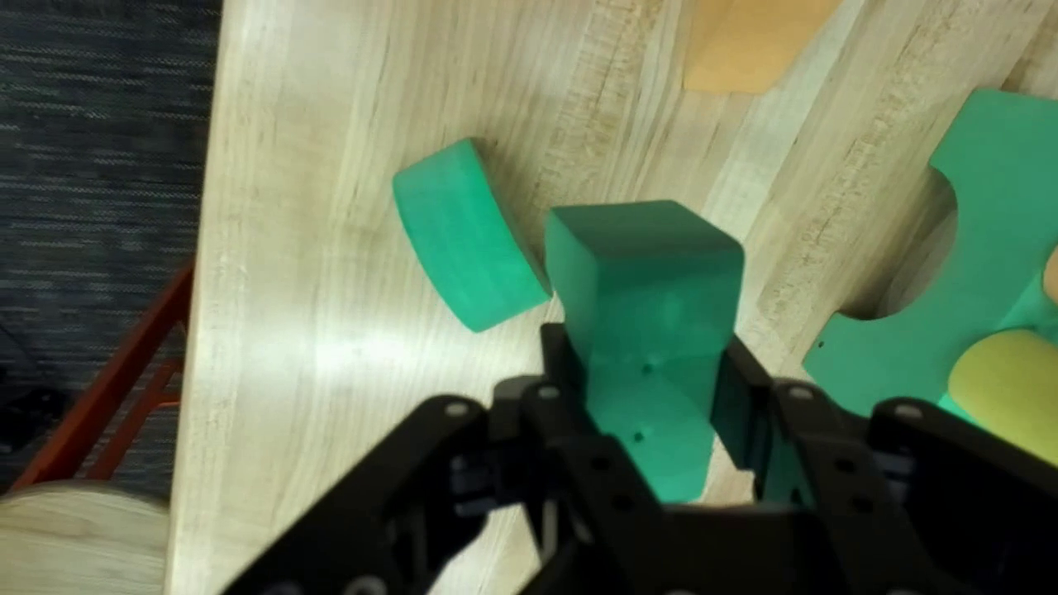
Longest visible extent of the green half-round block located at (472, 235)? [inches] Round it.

3

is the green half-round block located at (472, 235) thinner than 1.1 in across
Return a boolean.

False

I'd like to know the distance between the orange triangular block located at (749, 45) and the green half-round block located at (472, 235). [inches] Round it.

5

